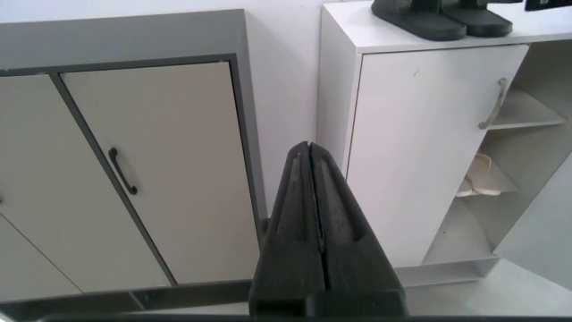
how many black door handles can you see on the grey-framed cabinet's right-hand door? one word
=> one
Is it the spot at (197, 221) or the spot at (162, 23) that's closer to the camera? Return JSON.
=> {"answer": "spot at (162, 23)"}
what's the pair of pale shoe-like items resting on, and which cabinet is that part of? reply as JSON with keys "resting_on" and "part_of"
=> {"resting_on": "shelf", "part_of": "white cabinet on the right"}
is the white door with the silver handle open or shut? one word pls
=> shut
Looking at this photo, is the dark-topped cabinet seen at (170, 161) or the spot at (557, 268) farther from where the picture was taken? Return JSON.
=> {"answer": "spot at (557, 268)"}
